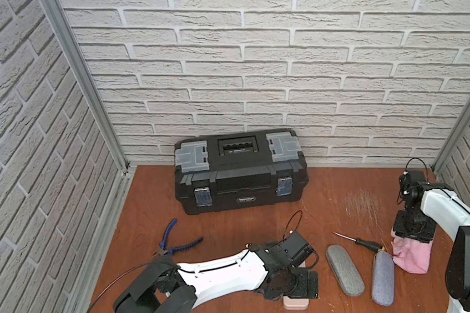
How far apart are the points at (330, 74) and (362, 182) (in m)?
0.406
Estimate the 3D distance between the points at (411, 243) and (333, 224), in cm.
24.1
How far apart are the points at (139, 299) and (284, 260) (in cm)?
30.7
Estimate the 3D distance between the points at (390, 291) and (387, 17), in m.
0.728
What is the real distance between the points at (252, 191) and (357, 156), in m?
0.467
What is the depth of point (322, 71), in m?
0.987
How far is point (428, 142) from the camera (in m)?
1.189
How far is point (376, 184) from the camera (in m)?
1.188
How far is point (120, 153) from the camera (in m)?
1.204
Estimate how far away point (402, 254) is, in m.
0.969
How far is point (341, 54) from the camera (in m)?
0.941
